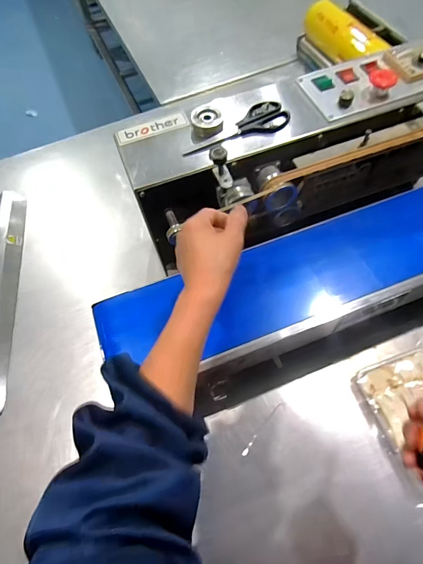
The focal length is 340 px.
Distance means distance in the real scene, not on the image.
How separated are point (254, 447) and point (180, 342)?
31.2 cm

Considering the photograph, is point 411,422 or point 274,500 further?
point 274,500

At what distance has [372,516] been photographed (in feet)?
1.591

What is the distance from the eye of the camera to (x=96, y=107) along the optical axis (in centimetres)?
205.6

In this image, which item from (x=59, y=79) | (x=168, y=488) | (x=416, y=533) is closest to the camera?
(x=168, y=488)

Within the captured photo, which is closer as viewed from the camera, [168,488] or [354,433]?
[168,488]

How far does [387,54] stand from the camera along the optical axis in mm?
532

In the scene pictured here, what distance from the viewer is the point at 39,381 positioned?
622 mm

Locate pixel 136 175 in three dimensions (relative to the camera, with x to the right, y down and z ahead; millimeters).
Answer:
(-103, -145, 469)

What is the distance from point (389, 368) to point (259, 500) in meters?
0.283

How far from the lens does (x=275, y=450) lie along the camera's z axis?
0.535m

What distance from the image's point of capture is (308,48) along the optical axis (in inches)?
37.41

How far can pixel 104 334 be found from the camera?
49.0cm

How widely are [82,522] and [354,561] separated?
42.8 centimetres

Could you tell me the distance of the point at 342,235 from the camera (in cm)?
51.8

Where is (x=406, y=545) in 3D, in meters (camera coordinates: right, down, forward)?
(0.262, 0.353, 0.460)

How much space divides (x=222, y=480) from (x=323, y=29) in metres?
1.051

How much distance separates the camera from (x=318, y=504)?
1.644 ft

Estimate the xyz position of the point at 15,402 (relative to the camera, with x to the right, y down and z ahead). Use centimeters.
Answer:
(-33.9, 20.8, 59.4)

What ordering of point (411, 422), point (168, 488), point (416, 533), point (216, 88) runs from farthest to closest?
point (216, 88) > point (416, 533) > point (411, 422) > point (168, 488)

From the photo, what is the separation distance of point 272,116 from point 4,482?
0.698 meters

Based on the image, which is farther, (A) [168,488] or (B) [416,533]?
(B) [416,533]

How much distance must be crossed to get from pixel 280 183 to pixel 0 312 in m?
0.573
